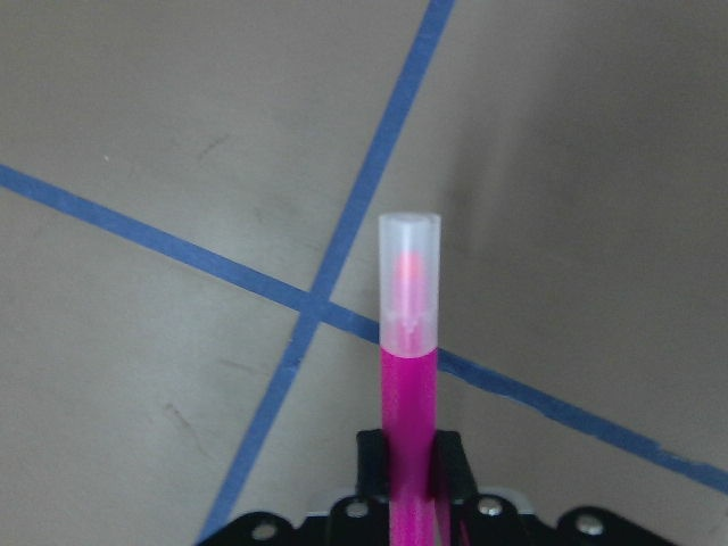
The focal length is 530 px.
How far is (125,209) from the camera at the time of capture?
0.230 m

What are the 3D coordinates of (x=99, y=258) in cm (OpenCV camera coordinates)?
(-12.0, -0.6, 23.4)

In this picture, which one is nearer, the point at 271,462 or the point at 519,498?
the point at 519,498

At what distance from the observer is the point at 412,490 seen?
14.8 cm

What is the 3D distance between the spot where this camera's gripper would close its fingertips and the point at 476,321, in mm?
89

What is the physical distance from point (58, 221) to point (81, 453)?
109 millimetres

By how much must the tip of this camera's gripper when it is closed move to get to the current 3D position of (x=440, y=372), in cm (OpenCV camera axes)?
(2.0, -1.4, 7.5)

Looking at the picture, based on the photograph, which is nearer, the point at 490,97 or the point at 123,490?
the point at 490,97

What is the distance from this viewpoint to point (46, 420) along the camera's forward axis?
9.67 inches

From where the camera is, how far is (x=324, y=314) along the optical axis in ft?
0.769

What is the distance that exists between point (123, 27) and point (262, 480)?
0.209 meters

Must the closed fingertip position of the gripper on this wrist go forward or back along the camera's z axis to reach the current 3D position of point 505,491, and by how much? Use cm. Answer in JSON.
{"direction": "back", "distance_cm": 3.9}

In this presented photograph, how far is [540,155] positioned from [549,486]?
0.151m

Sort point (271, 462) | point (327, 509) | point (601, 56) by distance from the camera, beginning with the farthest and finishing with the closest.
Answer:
point (271, 462), point (601, 56), point (327, 509)

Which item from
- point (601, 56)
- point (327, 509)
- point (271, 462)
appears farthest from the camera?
point (271, 462)

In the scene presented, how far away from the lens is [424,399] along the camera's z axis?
5.78 inches

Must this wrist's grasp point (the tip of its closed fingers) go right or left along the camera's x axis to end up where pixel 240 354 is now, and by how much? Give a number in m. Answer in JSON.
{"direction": "left", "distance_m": 0.070}

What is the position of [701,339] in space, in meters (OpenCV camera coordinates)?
(0.147, 0.030, 0.233)

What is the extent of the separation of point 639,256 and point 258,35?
18.8cm

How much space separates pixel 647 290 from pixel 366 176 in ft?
0.435

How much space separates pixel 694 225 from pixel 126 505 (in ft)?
0.948

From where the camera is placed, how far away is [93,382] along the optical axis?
0.242m

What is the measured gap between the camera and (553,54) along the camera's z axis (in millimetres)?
217

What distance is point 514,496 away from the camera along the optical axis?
0.119m

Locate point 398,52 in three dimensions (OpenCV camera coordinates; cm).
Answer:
(1.2, -9.1, 21.8)

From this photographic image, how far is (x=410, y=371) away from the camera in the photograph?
144 millimetres

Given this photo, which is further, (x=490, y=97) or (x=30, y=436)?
(x=30, y=436)
